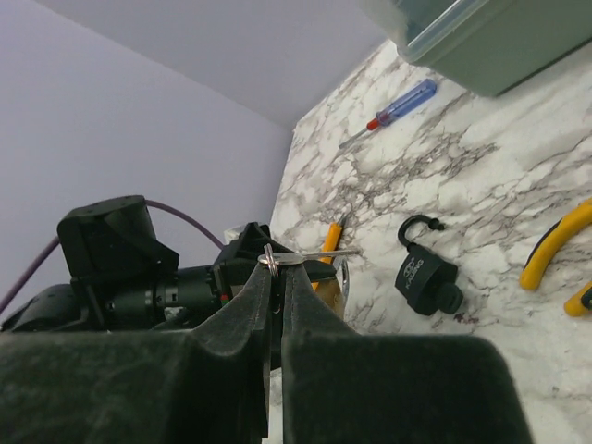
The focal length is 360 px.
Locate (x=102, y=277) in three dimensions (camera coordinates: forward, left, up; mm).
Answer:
(308, 168, -46)

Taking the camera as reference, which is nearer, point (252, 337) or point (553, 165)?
point (252, 337)

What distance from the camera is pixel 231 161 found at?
87.8 centimetres

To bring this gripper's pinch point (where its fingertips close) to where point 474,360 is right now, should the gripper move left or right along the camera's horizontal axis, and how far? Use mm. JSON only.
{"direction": "right", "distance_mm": 22}

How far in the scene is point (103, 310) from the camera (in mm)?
314

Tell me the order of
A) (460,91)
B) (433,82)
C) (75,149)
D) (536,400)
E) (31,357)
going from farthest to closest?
(75,149) > (433,82) > (460,91) > (536,400) > (31,357)

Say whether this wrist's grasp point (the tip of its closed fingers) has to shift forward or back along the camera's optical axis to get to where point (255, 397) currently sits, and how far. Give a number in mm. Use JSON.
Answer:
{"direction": "back", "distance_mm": 91}

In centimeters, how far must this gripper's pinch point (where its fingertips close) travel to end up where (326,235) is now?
44.1

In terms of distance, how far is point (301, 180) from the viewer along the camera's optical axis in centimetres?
76.2

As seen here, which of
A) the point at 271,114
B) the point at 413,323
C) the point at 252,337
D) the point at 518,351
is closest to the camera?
the point at 252,337

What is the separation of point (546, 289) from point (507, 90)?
21.4 cm

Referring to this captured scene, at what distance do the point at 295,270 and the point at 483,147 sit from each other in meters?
0.321

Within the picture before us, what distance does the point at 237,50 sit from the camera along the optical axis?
2.515 feet

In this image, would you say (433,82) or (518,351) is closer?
(518,351)

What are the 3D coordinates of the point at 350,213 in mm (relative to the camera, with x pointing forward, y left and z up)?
(548, -77, 17)

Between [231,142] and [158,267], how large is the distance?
0.618 meters

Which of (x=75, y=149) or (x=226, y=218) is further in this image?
(x=226, y=218)

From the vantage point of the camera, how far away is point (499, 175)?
34.2 cm

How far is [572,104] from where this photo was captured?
30.3 cm

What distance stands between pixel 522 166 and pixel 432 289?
13.8 centimetres

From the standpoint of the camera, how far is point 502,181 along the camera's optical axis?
33.5 centimetres

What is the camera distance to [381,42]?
0.671 metres

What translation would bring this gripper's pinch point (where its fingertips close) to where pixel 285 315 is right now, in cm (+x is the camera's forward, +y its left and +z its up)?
(-5.8, -0.2, -0.3)

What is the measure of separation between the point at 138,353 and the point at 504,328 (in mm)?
316

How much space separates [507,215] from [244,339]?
31.5 centimetres

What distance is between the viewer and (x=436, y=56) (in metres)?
0.329

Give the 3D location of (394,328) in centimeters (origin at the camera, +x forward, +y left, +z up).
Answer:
(38.7, -10.2, -11.1)
